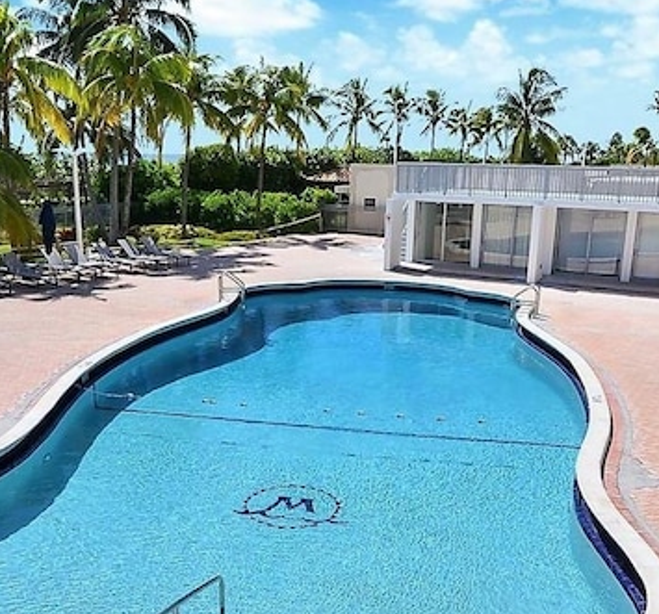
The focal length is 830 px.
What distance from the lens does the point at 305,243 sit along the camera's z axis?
35.0 metres

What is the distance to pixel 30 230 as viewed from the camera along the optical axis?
915 inches

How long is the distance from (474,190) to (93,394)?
16.0 meters

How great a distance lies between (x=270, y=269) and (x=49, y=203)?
25.8 feet

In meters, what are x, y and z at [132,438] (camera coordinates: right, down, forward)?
(-3.09, 2.06, 12.71)

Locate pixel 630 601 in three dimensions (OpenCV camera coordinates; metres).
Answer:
(2.90, 2.86, 8.12)

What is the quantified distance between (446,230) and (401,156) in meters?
29.7

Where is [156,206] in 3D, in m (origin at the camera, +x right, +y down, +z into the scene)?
(-8.27, -4.75, 39.83)

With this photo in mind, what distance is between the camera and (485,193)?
87.4ft

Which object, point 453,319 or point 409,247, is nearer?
point 453,319

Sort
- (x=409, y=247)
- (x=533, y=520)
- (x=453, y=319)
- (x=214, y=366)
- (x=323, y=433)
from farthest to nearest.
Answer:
(x=409, y=247)
(x=453, y=319)
(x=214, y=366)
(x=323, y=433)
(x=533, y=520)

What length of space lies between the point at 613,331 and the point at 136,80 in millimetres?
17134

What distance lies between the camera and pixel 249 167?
42.7m

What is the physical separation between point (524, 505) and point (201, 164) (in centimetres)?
3421

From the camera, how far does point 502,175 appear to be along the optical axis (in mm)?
26489

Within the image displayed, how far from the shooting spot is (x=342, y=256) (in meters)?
31.3

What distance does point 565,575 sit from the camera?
906 cm

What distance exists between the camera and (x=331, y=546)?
31.0ft

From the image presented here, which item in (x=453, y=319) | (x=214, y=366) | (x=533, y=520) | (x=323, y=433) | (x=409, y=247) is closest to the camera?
(x=533, y=520)

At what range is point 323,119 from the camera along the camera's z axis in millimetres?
42053

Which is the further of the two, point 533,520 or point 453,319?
point 453,319

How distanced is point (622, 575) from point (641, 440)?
390cm

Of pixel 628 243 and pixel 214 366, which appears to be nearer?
pixel 214 366
